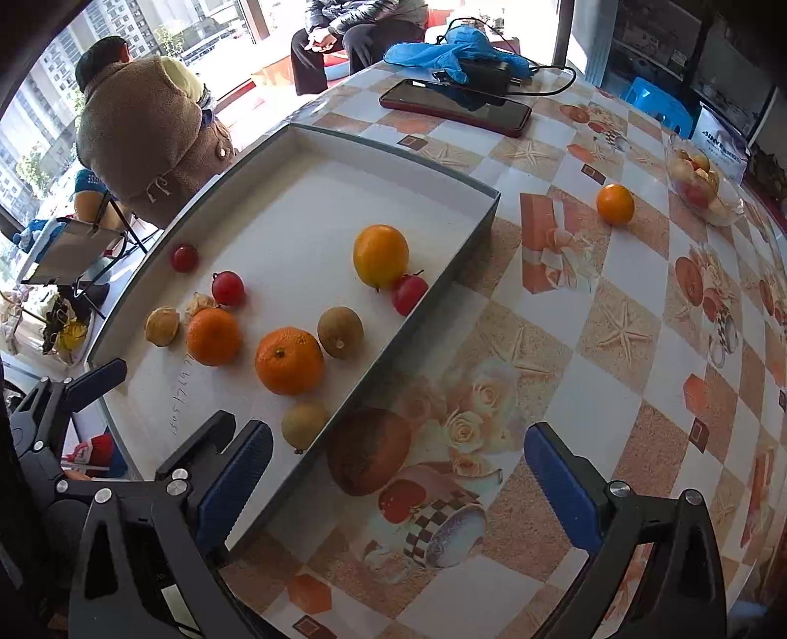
If the items were numbered upward starting from the bottom of the picture, which of the tomato at (411, 287) or the yellow-green fruit at (304, 420) gets the smaller number? the yellow-green fruit
Which side of the frame, right or left, would you cut away to lose the red fruit at (227, 291) while keeping the tomato at (411, 287)? left
If the gripper were directly over the red fruit at (227, 291) but should be over the yellow round fruit at (381, 253), which way should it shift to correct the error, right or left? right
With pixel rows counted downward from the top edge, which has the larger row number, the tomato at (411, 287) or the yellow-green fruit at (304, 420)? the yellow-green fruit
